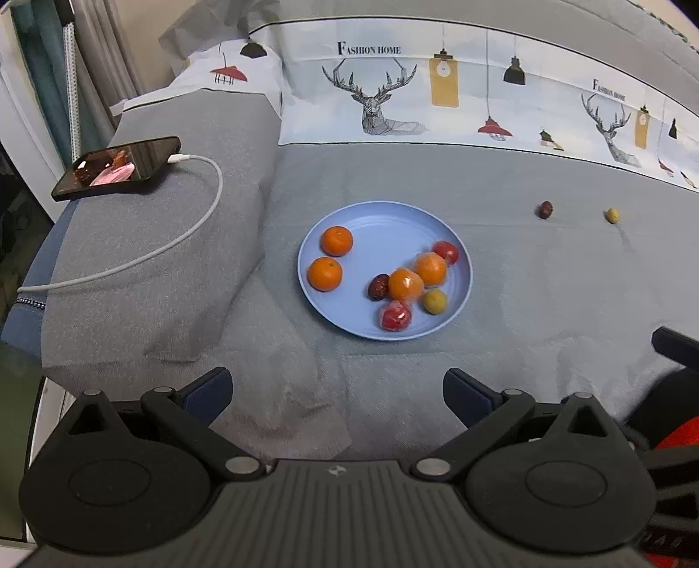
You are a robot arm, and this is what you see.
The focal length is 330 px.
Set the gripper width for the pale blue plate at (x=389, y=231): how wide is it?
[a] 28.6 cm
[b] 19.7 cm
b
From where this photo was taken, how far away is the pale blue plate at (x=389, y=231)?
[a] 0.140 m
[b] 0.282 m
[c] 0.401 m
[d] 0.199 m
c
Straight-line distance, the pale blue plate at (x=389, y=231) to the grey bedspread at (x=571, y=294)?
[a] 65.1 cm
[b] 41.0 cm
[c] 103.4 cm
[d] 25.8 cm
d
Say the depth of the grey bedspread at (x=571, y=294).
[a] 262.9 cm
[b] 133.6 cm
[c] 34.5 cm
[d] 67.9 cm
c
